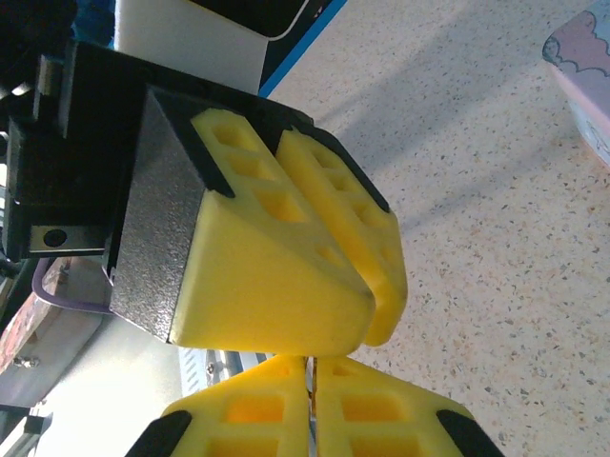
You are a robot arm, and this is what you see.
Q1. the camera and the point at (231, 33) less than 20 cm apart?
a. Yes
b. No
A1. a

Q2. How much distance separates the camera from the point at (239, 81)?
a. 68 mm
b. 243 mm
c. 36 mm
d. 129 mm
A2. d

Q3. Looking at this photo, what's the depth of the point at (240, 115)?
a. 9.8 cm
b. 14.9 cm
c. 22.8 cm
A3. a

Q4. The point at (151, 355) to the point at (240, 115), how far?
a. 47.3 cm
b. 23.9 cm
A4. a

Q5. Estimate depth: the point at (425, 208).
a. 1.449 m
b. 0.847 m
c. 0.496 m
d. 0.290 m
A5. d

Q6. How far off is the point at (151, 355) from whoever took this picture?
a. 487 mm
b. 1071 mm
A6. a

